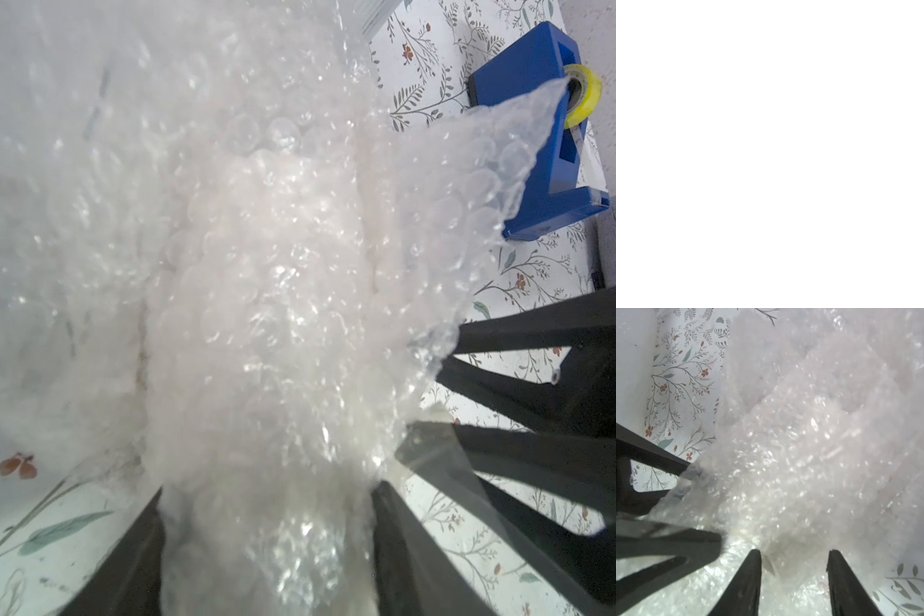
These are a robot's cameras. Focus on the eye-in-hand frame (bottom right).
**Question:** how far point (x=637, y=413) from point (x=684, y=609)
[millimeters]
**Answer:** about 311 mm

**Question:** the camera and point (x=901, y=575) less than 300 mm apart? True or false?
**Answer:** true

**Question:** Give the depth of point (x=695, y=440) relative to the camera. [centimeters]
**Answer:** about 26.8 cm

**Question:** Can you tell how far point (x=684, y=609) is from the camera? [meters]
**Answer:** about 0.115 m

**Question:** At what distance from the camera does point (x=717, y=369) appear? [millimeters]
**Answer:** about 289 mm

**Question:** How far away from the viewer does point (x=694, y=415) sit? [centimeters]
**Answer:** about 28.4 cm

